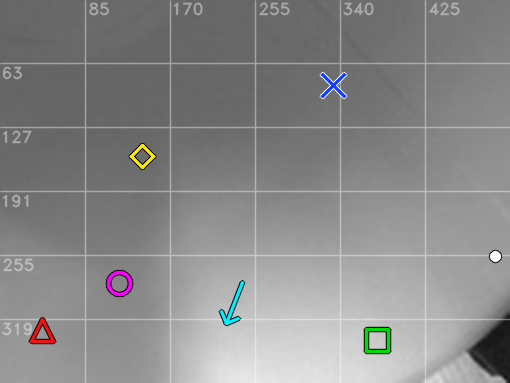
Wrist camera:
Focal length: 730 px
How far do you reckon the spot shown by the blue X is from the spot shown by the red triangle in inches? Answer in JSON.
{"estimate_in": 1.8}
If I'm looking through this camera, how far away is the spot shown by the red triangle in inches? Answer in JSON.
{"estimate_in": 3.4}
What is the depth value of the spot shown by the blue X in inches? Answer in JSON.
{"estimate_in": 3.7}
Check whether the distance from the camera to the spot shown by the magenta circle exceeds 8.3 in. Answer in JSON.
{"estimate": false}
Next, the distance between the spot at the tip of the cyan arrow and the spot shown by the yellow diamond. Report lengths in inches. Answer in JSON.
{"estimate_in": 1.0}
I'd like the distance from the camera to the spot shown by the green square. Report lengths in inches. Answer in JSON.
{"estimate_in": 3.6}
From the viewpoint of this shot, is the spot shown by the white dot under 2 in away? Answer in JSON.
{"estimate": false}
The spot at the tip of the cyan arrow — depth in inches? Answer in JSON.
{"estimate_in": 3.7}
